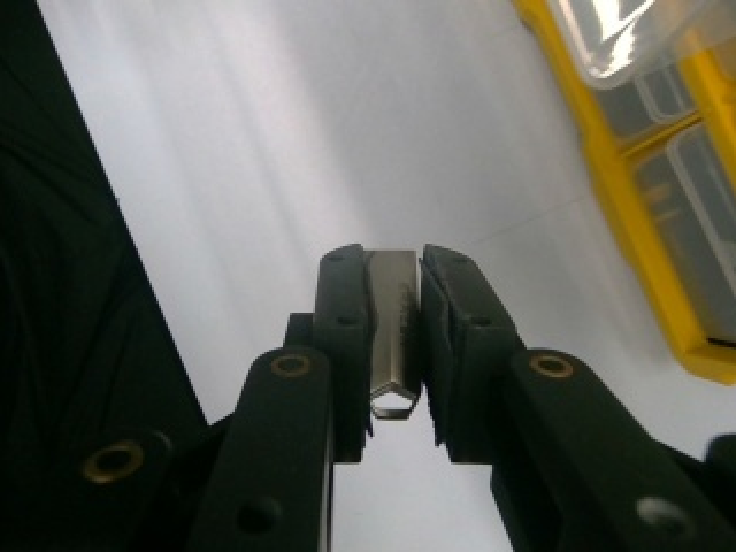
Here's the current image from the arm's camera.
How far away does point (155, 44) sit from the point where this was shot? Approximately 335 millimetres.
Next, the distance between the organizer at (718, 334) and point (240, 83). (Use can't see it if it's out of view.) Approximately 326 millimetres.
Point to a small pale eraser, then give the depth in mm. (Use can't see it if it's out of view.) can't see it
